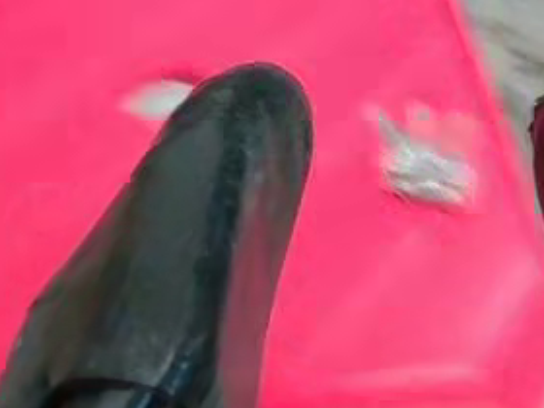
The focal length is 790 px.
> How much further away from here is the spot at pixel (432, 175) than the spot at pixel (206, 119) in centimeters? Number only.
19.6
> Does the spot at pixel (263, 263) lie farther from the camera than the keys @ (422, 158)? Write 1 for yes and 0 for no.
0
> Estimate the camera's range to the spot at pixel (282, 8). Give it in centimeters. Number only.
34.0
> Can you tell how far the spot at pixel (199, 218) is from the camera in centimeters? Number only.
6.5
> Of the spot at pixel (220, 339) and the spot at pixel (442, 292), which has the smaller depth?
spot at pixel (220, 339)
